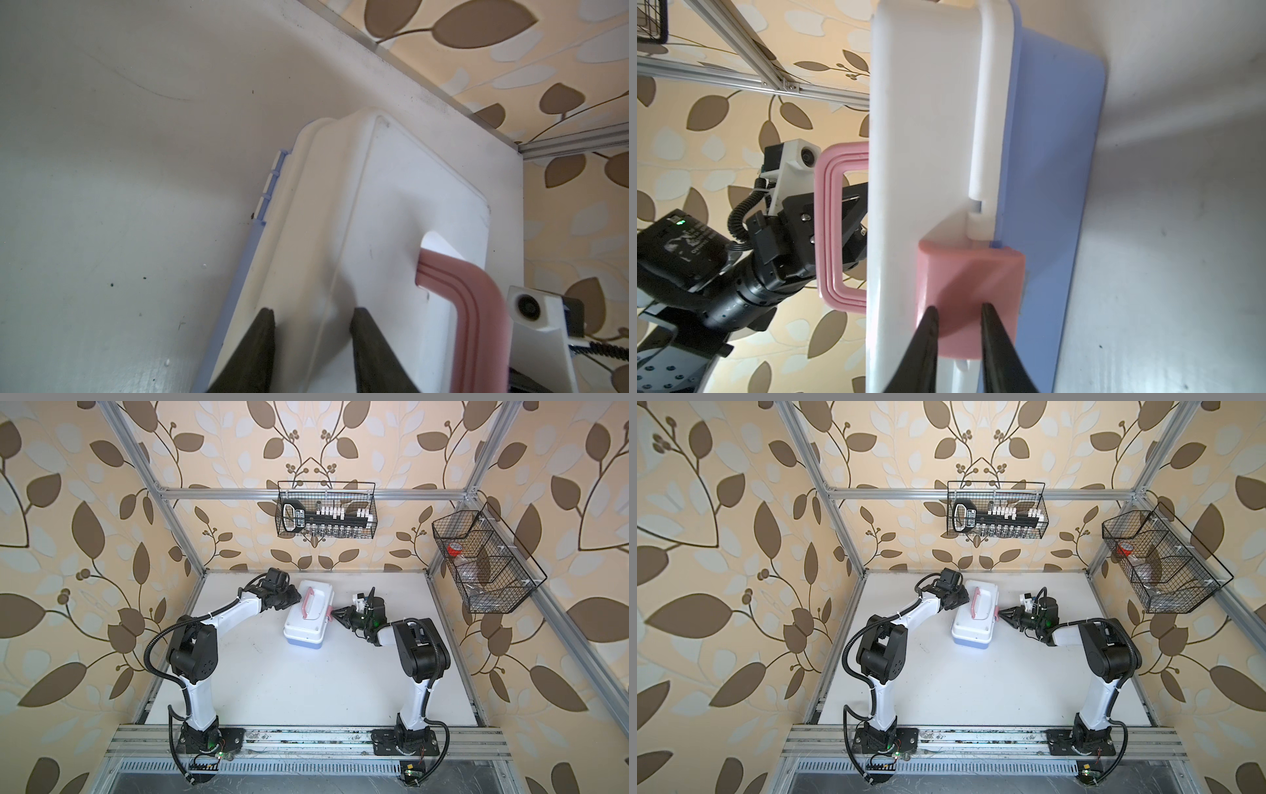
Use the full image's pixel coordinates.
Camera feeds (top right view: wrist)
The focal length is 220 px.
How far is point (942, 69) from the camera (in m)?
0.098
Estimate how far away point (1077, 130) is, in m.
0.126
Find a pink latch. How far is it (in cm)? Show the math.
Location: (970, 272)
Edge pixels: (916, 297), (1019, 306)
Span in pixels = √((1019 − 916)² + (306 − 297)²) = 103 px
Real span ≈ 4.2 cm
Distance from the camera = focal length × real span / span in pixels = 220 × 4.2 / 103 = 9.0 cm
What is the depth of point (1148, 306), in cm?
10.5
